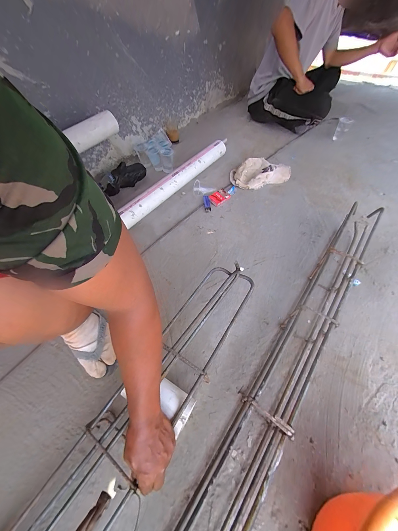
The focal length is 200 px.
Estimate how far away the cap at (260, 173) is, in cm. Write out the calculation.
Edges: (229, 175), (291, 173)
True size ≈ 29.5 cm
Size in pixels = √((291 - 229)² + (175 - 173)²) = 62 px
Distance = focal length · true size / size in pixels = 200 · 29.5 / 62 = 95.2 cm
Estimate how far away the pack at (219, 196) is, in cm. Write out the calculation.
Edges: (210, 203), (227, 192)
True size ≈ 9.0 cm
Size in pixels = √((227 - 210)² + (203 - 192)²) = 20 px
Distance = focal length · true size / size in pixels = 200 · 9.0 / 20 = 90.0 cm
